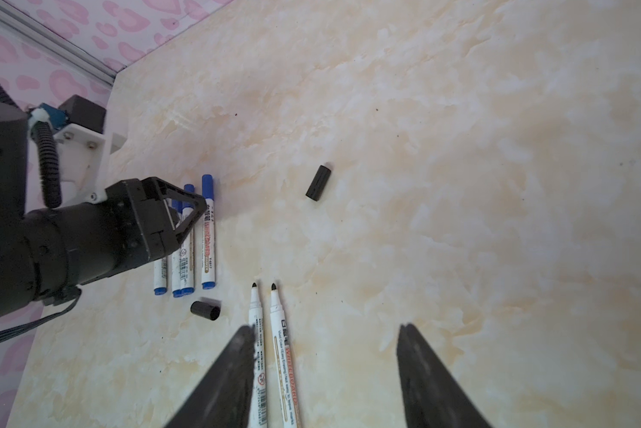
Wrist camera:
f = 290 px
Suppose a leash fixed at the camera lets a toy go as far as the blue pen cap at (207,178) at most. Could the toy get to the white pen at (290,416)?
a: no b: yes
b

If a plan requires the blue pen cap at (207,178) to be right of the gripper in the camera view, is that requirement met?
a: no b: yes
a

